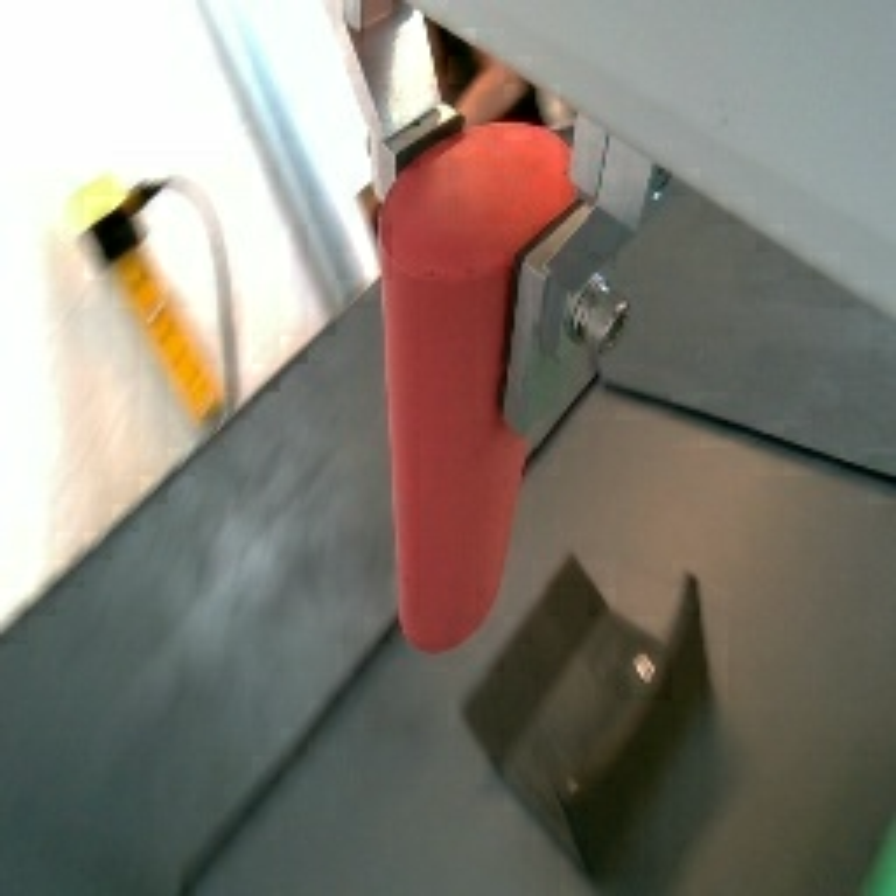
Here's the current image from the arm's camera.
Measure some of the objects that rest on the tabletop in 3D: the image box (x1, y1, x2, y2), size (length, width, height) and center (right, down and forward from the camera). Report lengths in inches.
dark metal bracket: [466, 560, 710, 875], [4.7, 4.1, 2.7], [3.2, 4.4, 13.5] in

